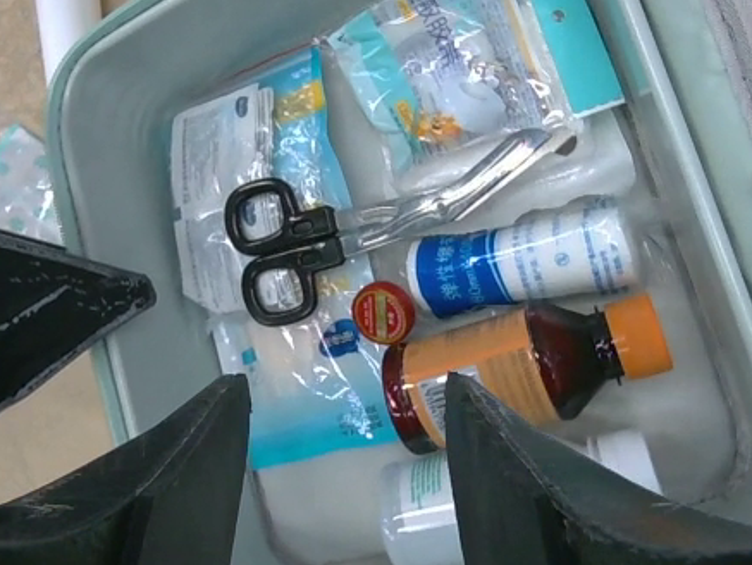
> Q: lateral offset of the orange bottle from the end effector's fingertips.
Relative to the jaws, the side-to-side position of the orange bottle is 6.8 cm to the right.
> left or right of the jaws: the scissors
Horizontally, the scissors is offset from the gripper to the left.
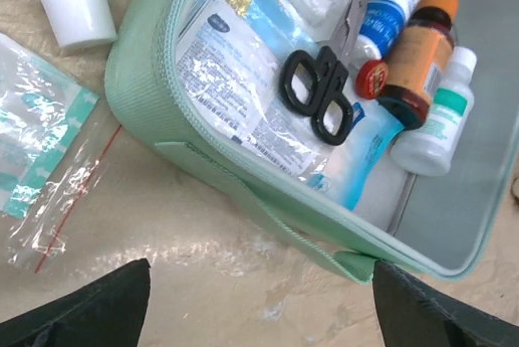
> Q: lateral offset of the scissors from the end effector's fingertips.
Relative to the jaws, the side-to-side position of the scissors is 3.6 cm to the right.
